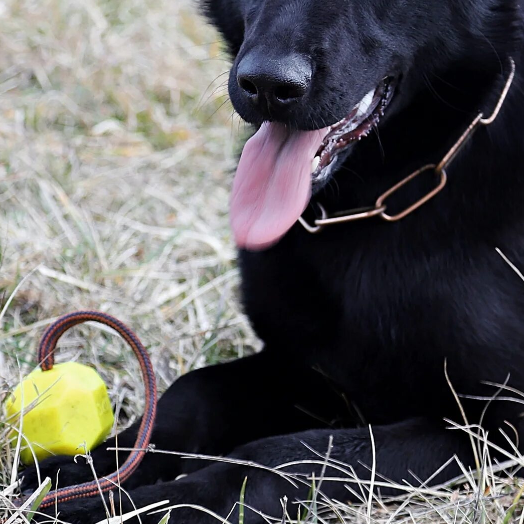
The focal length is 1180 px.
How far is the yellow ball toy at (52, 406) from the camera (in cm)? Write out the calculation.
Opposite edges: (7, 420), (109, 396)
True span ≈ 18.9 cm
Span in the image = √((109 - 7)² + (420 - 396)²) = 105 px
Depth = focal length × true span / span in the image = 1180 × 18.9 / 105 = 212.4 cm
